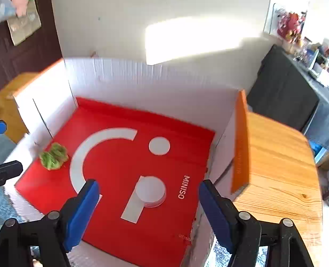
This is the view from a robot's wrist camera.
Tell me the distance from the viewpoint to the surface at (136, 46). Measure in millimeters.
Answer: 1243 millimeters
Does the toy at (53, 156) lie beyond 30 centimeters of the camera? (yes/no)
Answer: No
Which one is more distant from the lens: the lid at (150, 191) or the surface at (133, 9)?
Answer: The surface at (133, 9)
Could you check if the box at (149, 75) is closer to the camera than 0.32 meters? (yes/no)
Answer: Yes
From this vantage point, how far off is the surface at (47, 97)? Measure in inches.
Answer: 8.4 inches
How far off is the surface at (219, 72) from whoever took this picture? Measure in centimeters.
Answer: 128.3 centimeters
